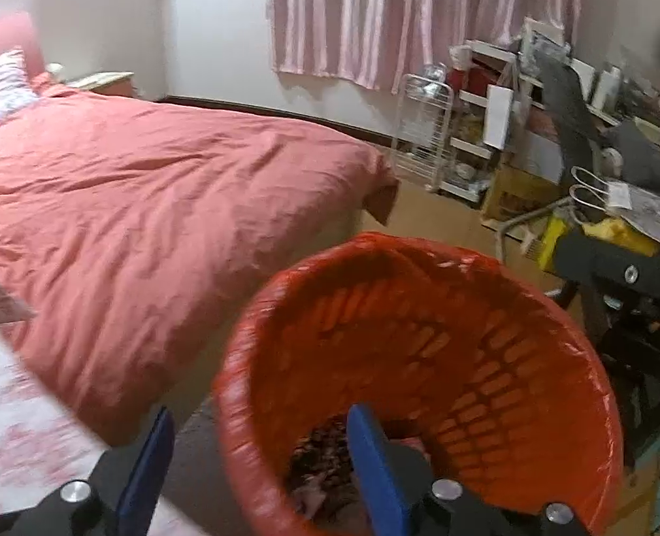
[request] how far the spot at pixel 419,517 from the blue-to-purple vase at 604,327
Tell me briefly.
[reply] I can't tell, because I don't see any blue-to-purple vase.
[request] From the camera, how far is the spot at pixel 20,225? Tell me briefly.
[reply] Looks like 71.1 centimetres.
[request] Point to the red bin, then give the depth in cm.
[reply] 415,414, 42.3 centimetres
